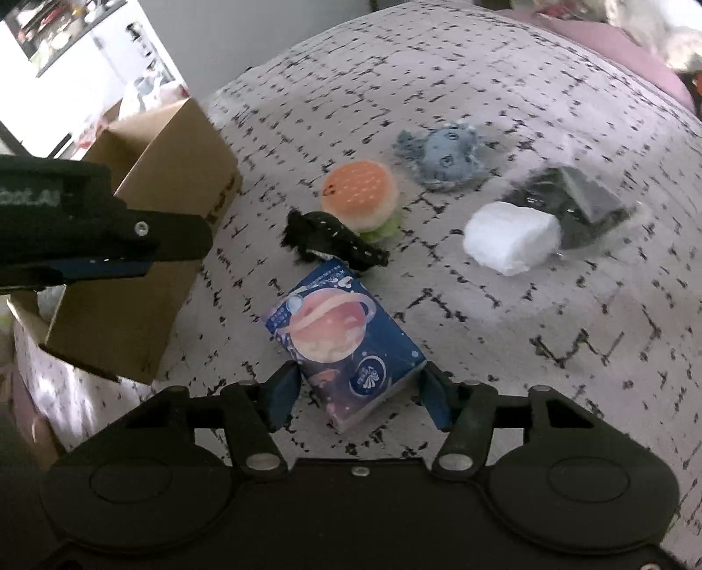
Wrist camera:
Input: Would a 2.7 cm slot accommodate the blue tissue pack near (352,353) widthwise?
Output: No
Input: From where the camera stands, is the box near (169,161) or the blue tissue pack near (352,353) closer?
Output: blue tissue pack
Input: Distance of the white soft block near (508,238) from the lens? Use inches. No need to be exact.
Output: 6
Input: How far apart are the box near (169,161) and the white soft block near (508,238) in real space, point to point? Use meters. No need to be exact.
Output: 0.21
